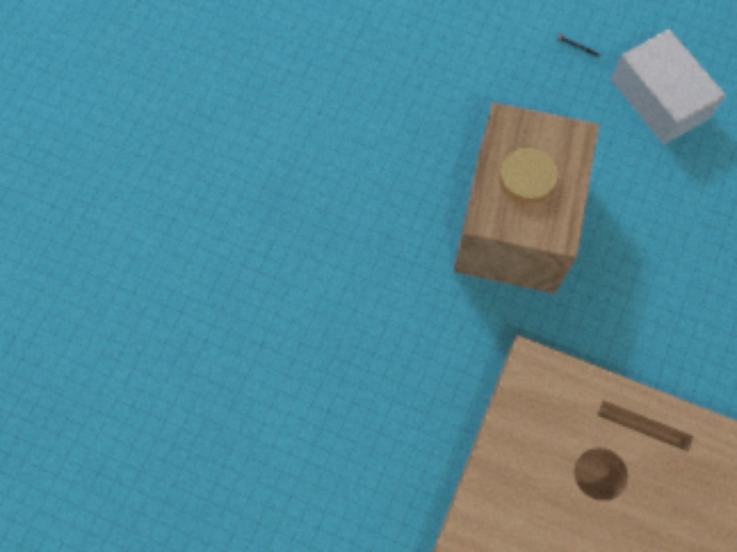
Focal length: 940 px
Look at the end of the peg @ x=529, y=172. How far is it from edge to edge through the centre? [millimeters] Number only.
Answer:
27
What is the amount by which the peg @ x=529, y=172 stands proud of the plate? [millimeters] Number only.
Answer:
7
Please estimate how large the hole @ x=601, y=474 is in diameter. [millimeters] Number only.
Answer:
24
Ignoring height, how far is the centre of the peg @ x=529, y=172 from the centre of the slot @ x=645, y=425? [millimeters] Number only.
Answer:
127
